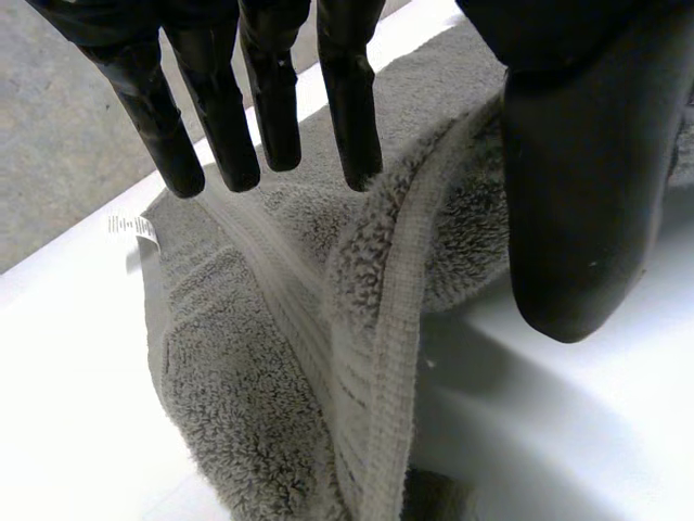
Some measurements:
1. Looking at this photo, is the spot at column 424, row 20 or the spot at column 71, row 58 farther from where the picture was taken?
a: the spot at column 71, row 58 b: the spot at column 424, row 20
b
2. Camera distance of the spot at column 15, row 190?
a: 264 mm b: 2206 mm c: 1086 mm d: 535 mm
d
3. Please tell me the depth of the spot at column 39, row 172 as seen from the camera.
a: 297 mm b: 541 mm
b
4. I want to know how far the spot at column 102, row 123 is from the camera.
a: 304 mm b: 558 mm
b
